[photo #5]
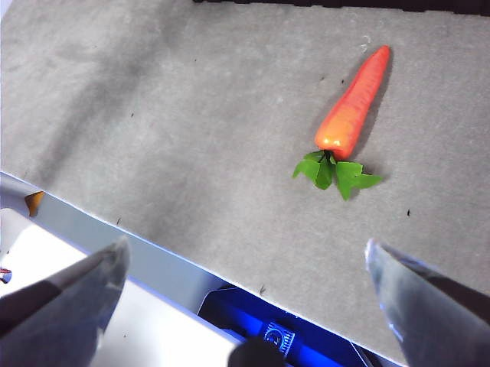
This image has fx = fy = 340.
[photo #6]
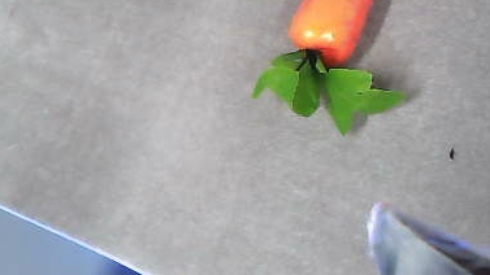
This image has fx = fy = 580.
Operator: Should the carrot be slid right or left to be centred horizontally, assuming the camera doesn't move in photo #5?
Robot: left
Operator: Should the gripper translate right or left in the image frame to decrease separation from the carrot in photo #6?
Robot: right
